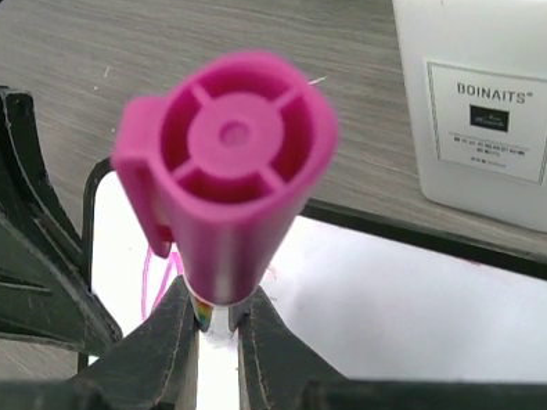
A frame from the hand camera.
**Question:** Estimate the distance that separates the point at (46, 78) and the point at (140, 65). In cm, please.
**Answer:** Estimated: 10.1 centimetres.

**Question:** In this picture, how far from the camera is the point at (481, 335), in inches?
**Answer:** About 6.0 inches.

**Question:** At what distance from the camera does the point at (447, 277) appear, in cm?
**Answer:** Roughly 15.5 centimetres.

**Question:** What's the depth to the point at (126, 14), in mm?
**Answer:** 487 millimetres, roughly.

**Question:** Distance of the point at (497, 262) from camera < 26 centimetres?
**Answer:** Yes

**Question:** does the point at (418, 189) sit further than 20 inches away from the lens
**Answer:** No

